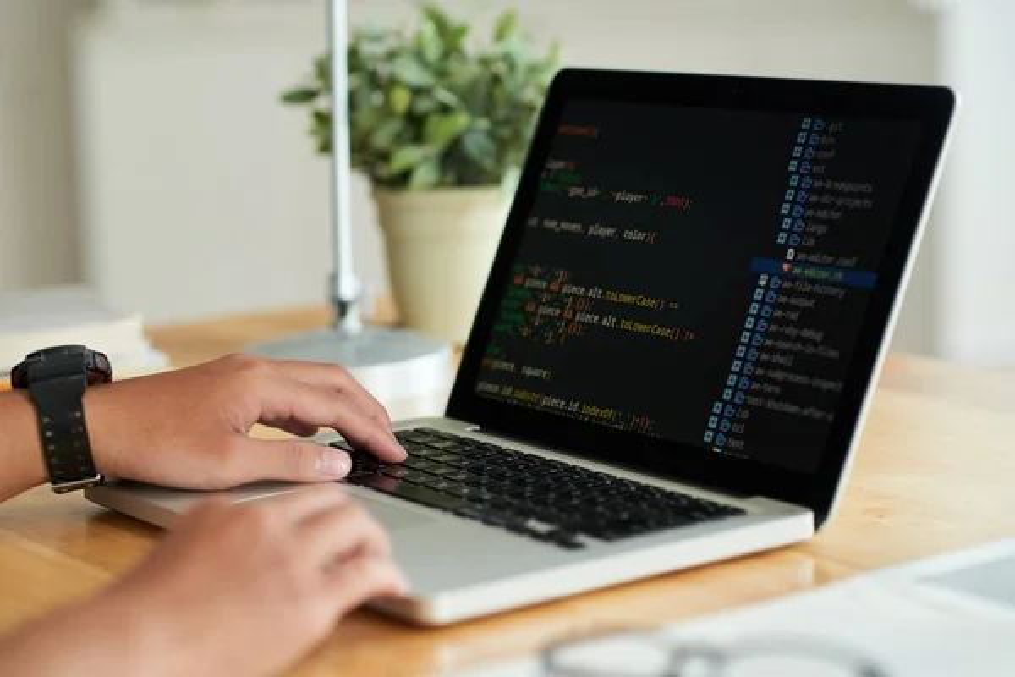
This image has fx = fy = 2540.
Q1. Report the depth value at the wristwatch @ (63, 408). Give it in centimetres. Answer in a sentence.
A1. From the lens, the wristwatch @ (63, 408) is about 133 cm away.

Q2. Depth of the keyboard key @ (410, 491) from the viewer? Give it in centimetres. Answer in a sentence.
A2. The z-distance from the camera to the keyboard key @ (410, 491) is 127 cm.

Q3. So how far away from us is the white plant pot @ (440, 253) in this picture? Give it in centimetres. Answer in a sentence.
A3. Along the camera's viewing axis, the white plant pot @ (440, 253) is 183 cm out.

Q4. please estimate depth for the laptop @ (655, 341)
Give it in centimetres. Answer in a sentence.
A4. Seen from the camera, the laptop @ (655, 341) lies at a depth of 135 cm.

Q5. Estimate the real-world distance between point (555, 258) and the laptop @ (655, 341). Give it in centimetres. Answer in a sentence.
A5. Going straight from point (555, 258) to the laptop @ (655, 341) covers 11 cm.

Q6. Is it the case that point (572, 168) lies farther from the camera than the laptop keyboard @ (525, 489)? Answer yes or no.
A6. yes

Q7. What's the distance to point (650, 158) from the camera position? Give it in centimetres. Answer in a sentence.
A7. The estimated depth of point (650, 158) from the camera is 140 cm.

